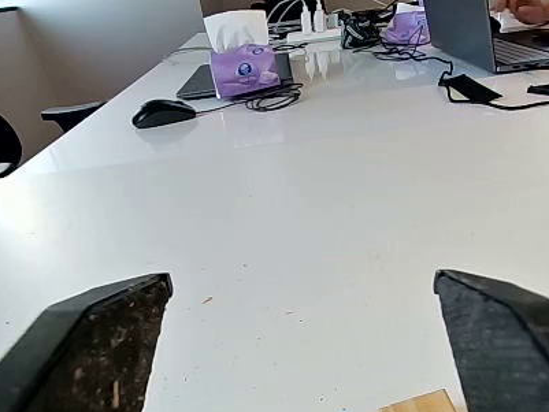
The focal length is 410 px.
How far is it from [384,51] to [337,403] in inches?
39.56

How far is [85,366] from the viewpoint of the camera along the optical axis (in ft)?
0.21

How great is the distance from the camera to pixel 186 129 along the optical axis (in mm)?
731

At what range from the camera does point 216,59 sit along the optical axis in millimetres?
782

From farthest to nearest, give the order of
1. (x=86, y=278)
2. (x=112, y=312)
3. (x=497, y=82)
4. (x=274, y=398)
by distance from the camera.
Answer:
(x=497, y=82)
(x=86, y=278)
(x=274, y=398)
(x=112, y=312)

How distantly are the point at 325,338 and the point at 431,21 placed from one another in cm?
82.3

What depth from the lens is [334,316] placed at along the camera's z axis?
26.7 cm

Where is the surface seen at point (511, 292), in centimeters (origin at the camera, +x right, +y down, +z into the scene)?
(4.2, 1.5, 7.2)

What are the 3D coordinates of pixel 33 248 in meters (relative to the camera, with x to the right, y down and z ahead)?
(-0.235, 0.042, 0.412)

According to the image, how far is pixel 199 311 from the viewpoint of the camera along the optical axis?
0.29 meters

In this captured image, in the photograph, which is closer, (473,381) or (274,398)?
(473,381)

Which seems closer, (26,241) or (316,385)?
(316,385)

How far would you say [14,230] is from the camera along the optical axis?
453 millimetres

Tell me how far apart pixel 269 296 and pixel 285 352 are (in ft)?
0.18

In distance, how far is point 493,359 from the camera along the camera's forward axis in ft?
0.23

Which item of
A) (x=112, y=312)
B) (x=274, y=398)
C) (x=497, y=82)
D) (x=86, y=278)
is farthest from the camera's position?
(x=497, y=82)

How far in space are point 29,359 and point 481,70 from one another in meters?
0.84

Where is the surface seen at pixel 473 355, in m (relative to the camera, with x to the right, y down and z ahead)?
(0.039, 0.029, 0.077)

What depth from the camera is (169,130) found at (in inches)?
29.03

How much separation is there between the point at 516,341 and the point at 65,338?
70 mm

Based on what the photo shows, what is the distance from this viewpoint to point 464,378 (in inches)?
3.16

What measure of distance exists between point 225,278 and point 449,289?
0.812 ft

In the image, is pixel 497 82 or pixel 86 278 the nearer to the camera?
pixel 86 278
